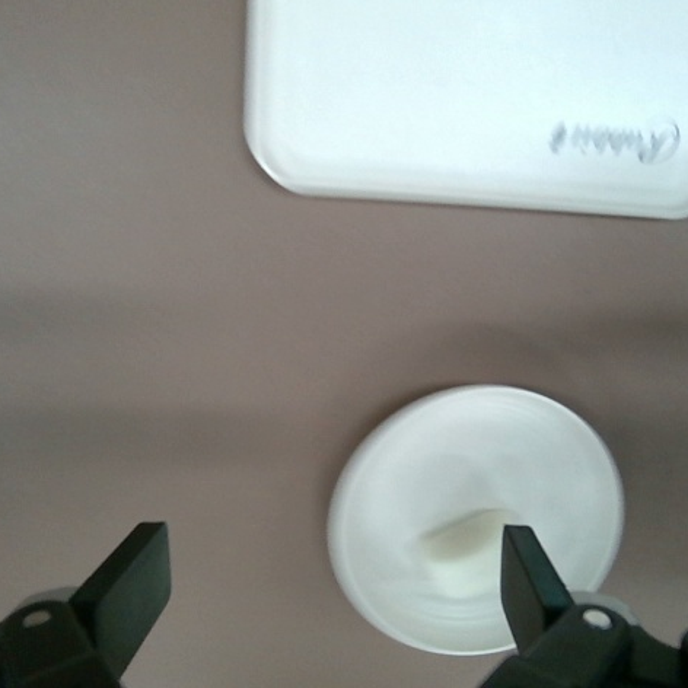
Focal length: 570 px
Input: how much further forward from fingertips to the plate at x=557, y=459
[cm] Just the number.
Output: 22.9
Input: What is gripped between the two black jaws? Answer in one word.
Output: Nothing
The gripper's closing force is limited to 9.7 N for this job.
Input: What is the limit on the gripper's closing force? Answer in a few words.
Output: 9.7 N
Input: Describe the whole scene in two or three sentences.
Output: A round white dish with a pale, oblong item in it sits on a plain brownish-grey surface. Part of a white, round-cornered rectangular object with faint grey script on it is visible at the top right. Two black gripper jaws are open at the bottom of the view, with the right one overlapping the dish.
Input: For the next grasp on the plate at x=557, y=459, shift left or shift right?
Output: right
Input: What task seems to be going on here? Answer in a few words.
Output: Possibly picking up a pale item
